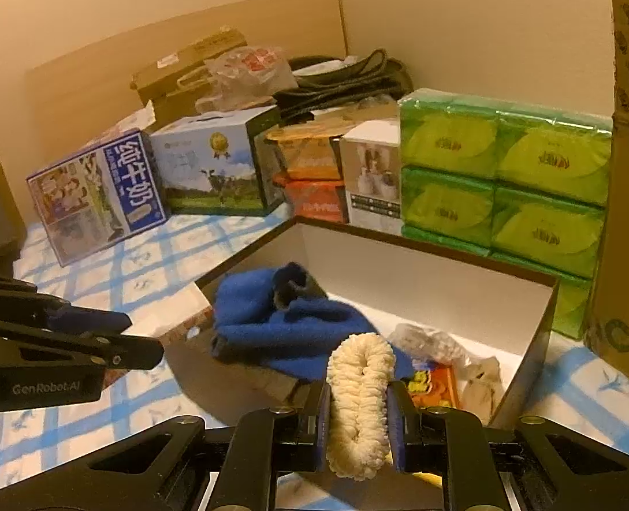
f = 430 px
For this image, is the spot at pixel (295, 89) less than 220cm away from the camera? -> yes
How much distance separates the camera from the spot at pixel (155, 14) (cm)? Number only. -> 142.8
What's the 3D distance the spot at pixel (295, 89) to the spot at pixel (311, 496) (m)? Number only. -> 1.219
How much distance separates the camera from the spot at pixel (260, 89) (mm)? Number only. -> 1270
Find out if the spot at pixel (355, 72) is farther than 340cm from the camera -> no
